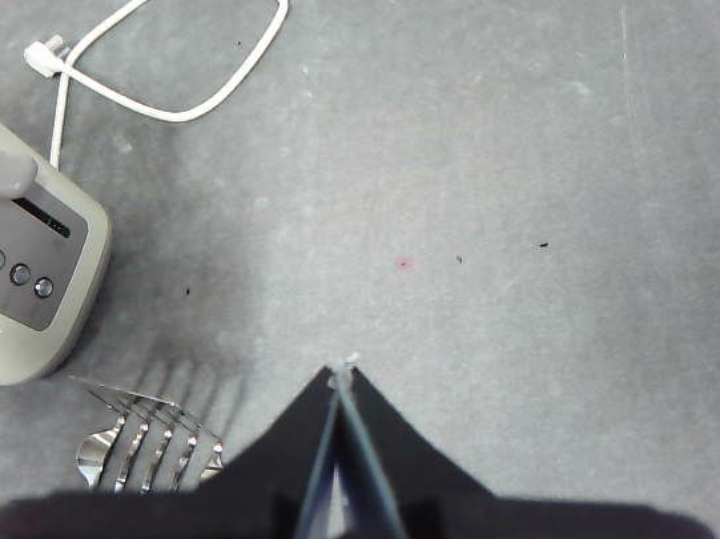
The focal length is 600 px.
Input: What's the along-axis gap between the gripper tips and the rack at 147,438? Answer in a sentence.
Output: The remaining forward travel before the fingers are even with the rack at 147,438 is 21 centimetres.
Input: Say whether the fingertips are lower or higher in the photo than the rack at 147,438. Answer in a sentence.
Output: The fingertips are higher in the photo.
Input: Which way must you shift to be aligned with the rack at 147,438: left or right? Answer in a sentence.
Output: For alignment with the rack at 147,438, the direction of travel is left.
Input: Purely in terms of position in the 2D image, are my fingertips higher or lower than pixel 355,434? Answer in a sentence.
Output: The fingertips are higher in the 2D image.
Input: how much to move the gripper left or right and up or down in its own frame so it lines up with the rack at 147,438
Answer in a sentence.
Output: The sideways and vertical offset from the gripper's axis to the rack at 147,438 is 13 centimetres left and 18 centimetres down.
